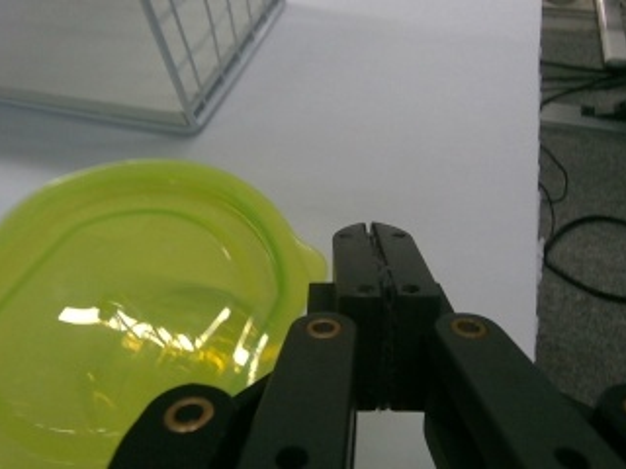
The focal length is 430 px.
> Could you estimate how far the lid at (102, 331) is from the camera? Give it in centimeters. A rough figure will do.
17
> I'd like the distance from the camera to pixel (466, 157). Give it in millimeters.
224
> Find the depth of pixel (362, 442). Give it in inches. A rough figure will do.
6
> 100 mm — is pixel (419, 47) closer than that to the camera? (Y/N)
N
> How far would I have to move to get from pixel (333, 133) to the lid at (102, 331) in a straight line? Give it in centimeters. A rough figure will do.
15
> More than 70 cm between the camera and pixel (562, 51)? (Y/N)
Y
